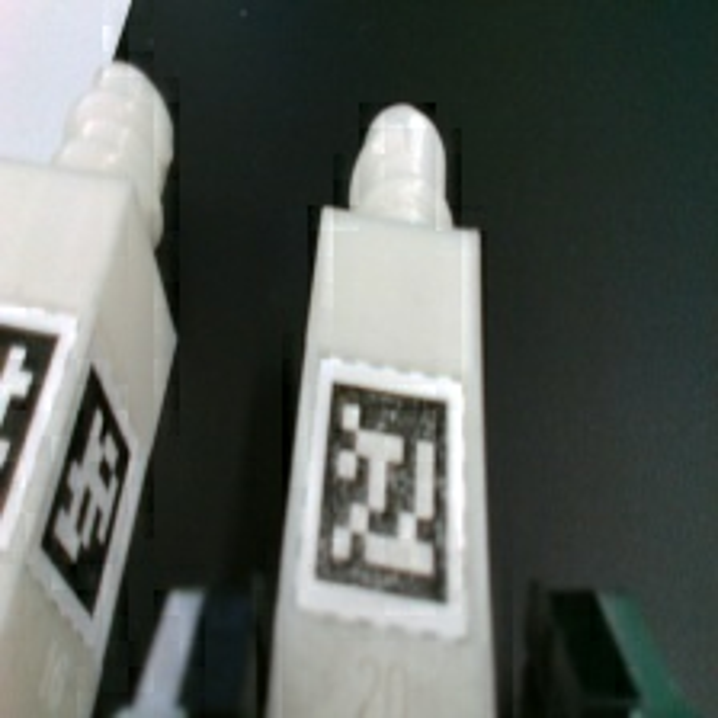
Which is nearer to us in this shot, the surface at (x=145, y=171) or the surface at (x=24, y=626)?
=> The surface at (x=24, y=626) is closer.
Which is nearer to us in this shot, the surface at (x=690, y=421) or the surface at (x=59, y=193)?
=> The surface at (x=59, y=193) is closer.
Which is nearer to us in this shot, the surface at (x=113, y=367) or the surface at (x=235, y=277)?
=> The surface at (x=113, y=367) is closer.
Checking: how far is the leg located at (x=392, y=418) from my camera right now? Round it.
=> Approximately 8cm.
